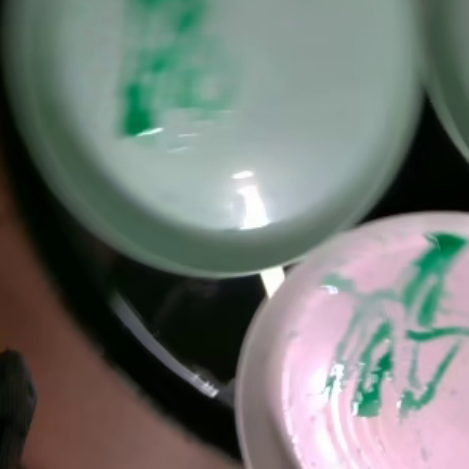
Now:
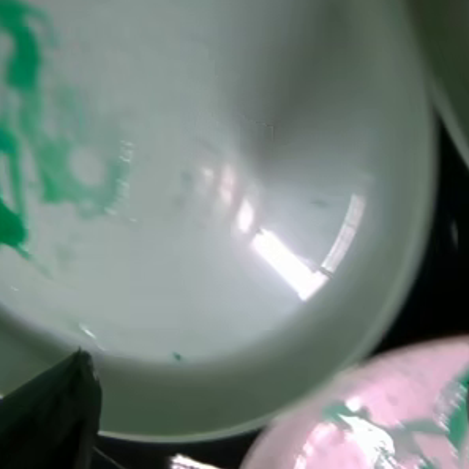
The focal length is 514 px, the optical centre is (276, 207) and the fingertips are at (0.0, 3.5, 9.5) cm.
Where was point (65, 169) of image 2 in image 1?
[195, 87]
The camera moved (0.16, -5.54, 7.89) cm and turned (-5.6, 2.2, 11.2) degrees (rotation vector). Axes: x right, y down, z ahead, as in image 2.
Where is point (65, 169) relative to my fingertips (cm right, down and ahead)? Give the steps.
Match in image 1: (195, 87)
Lens distortion: small
Without the rotation = (195, 87) rotated by (5.6, -2.2, -11.2) degrees = (145, 53)
Disparity in y = 53 - 169 = -116 px
Pixels from centre = 53 - 207 = -154 px
Depth = (focal length * move down - pixels from centre * move ahead) / disparity = (514 * (-5.54) - (-154) * 7.89) / (-116) = (-2847.56 - (-1215.06)) / (-116) = -1632.5 / (-116) = 14.1 cm
Right of the camera = (x - centre x) * depth / focal length = (65 - 276) * 14.1 / 514 = -5.8 cm
Down from the camera = (y - centre y) * depth / focal length = (169 - 207) * 14.1 / 514 = -1.0 cm
From the fingertips = (right, down, depth) - fingertips = (-5.8, -1.0, 14.1) - (0.0, 3.5, 9.5) = (-5.8, -4.5, 4.6) cm
Between the fingers? no
